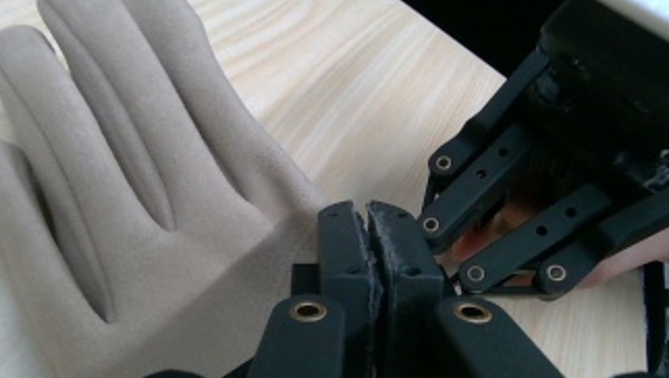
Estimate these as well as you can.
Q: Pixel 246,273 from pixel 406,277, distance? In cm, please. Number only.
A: 8.6
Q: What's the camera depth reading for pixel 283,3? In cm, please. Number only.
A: 28.4
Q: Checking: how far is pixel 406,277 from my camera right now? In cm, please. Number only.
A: 7.8
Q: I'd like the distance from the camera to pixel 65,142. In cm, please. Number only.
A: 12.3
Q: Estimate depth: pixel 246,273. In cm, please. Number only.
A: 15.2
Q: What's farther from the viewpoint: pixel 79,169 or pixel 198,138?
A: pixel 198,138
